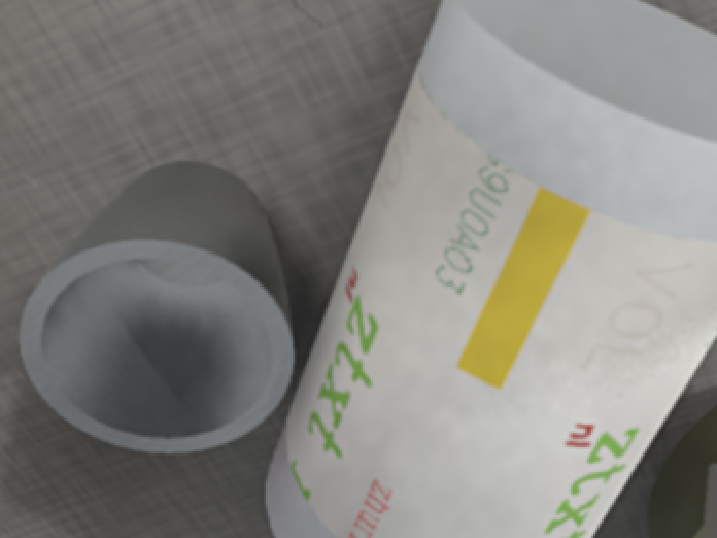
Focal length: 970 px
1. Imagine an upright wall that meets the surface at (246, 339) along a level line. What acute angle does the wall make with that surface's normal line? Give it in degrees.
79°
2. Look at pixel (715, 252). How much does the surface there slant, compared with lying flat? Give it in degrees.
21°
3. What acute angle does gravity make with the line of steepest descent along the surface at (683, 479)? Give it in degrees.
0°
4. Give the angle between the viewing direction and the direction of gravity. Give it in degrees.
35°
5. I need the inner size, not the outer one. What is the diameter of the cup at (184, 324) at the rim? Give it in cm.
4.1 cm
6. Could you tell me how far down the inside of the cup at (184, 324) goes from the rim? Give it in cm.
3.9 cm
